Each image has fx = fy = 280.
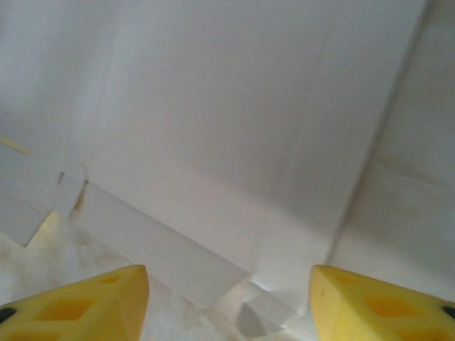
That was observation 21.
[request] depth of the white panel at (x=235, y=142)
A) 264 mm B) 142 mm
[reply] B
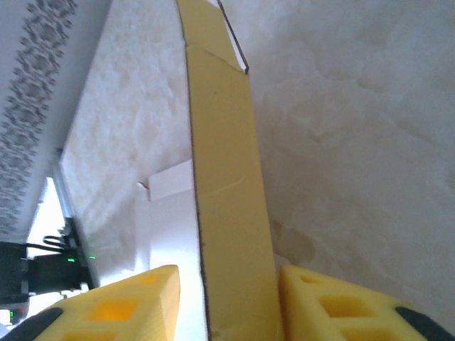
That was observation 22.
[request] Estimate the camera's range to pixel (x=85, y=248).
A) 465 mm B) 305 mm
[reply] A
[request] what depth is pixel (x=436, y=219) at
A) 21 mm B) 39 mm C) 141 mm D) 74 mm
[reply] C
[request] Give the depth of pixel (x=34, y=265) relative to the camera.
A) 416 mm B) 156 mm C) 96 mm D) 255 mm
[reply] A
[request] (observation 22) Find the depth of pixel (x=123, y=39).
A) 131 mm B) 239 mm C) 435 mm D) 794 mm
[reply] C
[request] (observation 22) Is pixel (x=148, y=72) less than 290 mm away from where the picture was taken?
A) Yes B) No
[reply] B
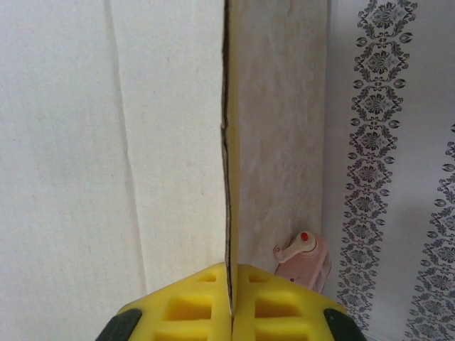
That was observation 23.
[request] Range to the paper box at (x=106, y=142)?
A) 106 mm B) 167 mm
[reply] B
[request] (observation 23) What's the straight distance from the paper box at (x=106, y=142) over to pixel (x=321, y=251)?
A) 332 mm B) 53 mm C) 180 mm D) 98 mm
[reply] A
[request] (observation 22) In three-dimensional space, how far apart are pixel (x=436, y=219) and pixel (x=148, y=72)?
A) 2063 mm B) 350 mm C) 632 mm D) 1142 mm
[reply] B
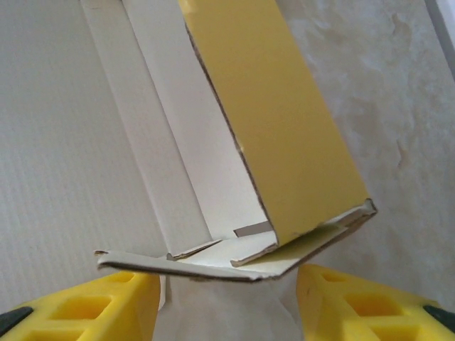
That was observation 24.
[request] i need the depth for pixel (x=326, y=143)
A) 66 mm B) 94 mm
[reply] A
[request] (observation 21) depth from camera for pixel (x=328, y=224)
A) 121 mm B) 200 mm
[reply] A
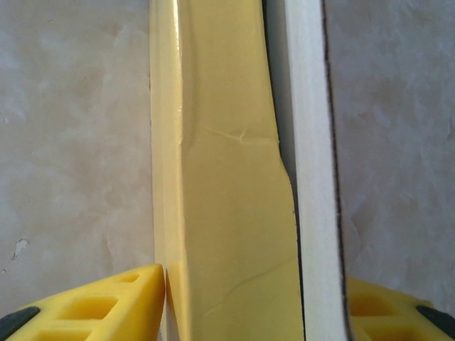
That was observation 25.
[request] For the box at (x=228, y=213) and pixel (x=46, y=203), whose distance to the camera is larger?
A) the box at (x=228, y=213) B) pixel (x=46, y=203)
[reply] B
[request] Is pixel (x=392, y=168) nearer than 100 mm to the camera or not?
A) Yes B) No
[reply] B
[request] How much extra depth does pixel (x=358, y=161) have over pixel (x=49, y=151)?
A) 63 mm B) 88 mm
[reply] B
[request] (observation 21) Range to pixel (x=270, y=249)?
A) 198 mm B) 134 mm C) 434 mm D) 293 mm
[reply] B
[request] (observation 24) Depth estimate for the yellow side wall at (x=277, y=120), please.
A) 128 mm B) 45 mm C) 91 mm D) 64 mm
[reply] D
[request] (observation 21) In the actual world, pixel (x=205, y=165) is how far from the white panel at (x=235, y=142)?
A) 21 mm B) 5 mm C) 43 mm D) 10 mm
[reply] A
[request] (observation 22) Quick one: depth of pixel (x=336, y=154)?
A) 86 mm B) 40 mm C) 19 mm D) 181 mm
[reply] D
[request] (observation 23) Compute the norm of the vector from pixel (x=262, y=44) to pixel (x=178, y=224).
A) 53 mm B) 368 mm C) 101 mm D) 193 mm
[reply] D
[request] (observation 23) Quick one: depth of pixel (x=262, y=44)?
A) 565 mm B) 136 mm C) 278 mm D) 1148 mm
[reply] C
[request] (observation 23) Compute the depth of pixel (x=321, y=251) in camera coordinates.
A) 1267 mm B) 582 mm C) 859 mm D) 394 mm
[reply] D
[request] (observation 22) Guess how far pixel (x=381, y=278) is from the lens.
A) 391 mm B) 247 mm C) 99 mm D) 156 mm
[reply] D
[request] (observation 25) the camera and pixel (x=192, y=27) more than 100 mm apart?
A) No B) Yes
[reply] A
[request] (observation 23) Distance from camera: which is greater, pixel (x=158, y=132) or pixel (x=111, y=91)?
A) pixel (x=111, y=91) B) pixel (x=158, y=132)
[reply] B
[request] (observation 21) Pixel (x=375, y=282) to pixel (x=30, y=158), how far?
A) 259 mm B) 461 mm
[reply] A
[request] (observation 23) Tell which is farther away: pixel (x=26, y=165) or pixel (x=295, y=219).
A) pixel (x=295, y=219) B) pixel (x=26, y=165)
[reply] A
